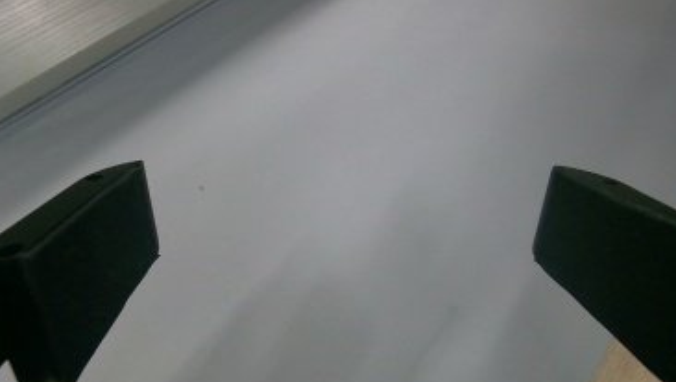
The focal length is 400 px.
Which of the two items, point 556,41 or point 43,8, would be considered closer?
point 43,8

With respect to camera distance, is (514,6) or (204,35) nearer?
(204,35)

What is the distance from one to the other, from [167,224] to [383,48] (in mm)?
139

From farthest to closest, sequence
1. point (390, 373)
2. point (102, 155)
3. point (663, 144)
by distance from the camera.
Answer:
1. point (663, 144)
2. point (102, 155)
3. point (390, 373)

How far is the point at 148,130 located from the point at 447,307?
0.14m

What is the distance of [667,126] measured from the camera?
194 millimetres

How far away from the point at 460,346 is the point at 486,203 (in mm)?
59

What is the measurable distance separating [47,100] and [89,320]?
156 millimetres

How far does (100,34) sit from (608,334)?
245 mm

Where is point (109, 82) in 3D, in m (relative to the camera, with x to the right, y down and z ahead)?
(-0.112, -0.053, 0.189)

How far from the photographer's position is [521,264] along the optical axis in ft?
0.50

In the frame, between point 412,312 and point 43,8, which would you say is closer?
point 412,312

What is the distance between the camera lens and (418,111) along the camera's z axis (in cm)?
19.0

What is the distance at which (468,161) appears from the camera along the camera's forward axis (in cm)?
17.6

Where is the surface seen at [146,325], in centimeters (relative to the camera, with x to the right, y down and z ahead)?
(-6.4, 4.5, 13.2)

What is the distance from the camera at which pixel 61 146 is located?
6.62 inches

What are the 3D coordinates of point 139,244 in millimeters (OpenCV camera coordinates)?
(-42, 11, 83)

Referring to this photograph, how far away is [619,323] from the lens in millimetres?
77

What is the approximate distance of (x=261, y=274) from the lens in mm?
144

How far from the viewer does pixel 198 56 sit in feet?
0.66

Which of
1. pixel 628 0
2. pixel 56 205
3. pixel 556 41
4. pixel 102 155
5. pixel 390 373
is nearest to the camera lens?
pixel 56 205

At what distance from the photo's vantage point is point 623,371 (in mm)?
135

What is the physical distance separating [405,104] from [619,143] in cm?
9.8
